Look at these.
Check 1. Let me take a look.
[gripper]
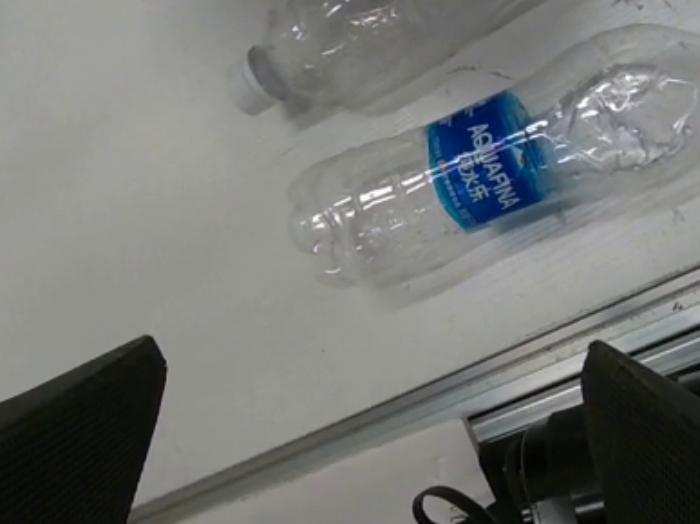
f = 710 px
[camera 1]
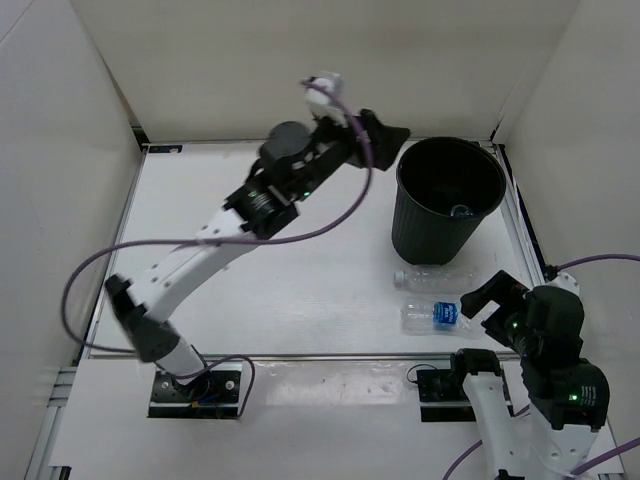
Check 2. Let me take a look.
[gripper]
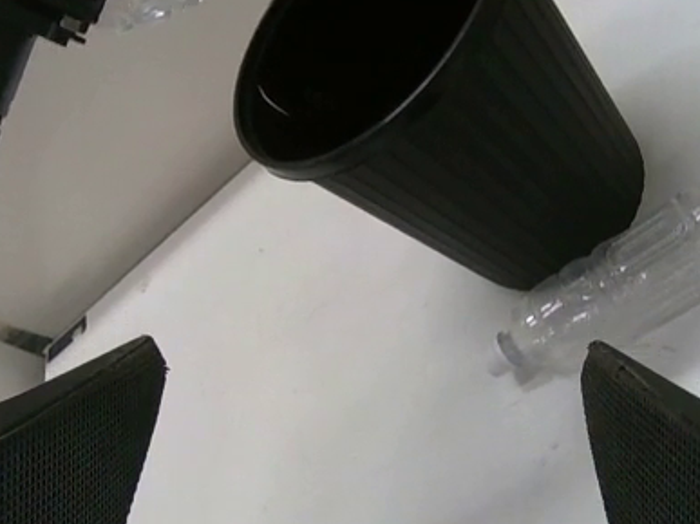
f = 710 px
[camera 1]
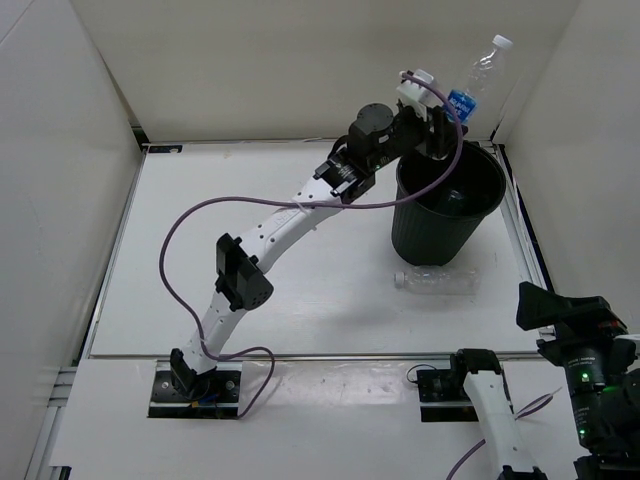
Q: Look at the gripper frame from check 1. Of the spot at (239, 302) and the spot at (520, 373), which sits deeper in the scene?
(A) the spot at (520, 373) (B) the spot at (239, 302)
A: (B) the spot at (239, 302)
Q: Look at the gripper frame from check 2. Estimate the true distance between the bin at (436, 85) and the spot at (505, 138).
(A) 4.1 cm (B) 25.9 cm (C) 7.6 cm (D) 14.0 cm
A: (C) 7.6 cm
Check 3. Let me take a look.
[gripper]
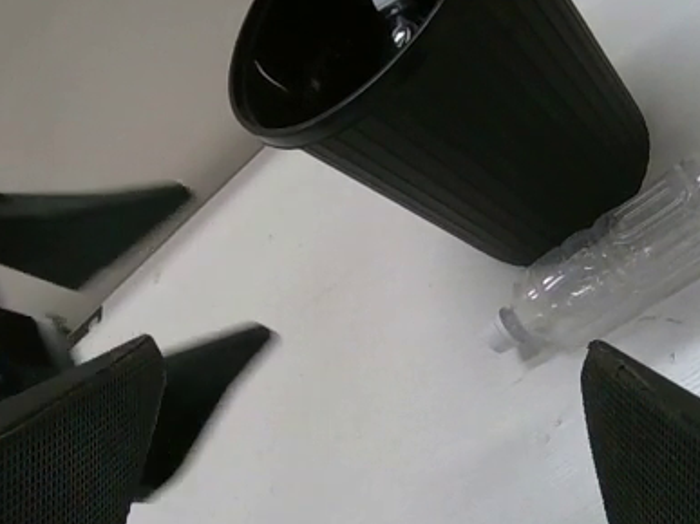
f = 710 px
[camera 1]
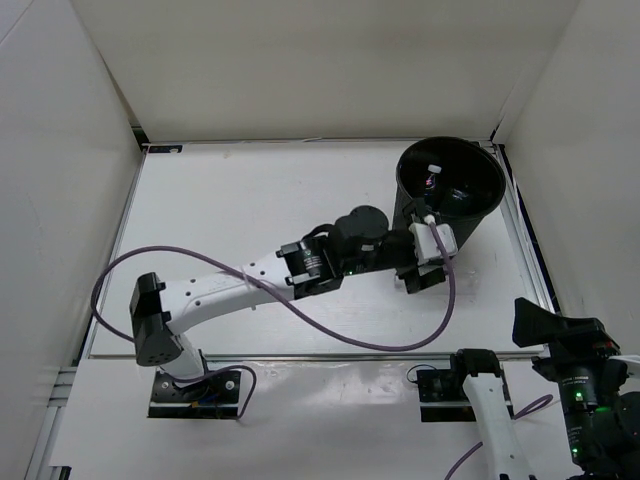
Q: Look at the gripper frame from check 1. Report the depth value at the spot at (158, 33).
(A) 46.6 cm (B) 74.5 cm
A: (A) 46.6 cm
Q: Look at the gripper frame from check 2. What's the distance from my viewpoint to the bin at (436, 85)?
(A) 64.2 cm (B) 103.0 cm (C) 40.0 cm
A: (C) 40.0 cm
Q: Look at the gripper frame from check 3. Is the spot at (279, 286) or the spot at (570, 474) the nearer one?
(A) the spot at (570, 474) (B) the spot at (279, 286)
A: (A) the spot at (570, 474)
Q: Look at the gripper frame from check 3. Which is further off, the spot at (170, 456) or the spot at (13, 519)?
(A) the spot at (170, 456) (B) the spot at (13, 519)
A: (A) the spot at (170, 456)
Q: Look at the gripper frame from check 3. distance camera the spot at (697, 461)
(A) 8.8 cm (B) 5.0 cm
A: (A) 8.8 cm
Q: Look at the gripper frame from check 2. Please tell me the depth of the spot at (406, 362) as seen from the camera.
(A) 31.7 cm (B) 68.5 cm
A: (B) 68.5 cm
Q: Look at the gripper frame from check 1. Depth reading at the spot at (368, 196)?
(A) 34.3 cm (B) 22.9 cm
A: (A) 34.3 cm
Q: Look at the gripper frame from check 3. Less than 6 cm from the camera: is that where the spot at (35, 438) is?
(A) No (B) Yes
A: (A) No
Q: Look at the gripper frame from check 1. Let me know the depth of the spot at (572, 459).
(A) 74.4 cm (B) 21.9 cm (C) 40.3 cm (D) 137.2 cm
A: (B) 21.9 cm
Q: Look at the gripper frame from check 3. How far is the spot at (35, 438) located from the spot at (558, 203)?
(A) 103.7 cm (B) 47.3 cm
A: (B) 47.3 cm
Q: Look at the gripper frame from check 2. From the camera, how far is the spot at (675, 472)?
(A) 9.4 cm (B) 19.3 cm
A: (A) 9.4 cm
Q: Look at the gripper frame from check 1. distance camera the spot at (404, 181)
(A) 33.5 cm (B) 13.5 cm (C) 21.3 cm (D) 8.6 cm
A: (A) 33.5 cm
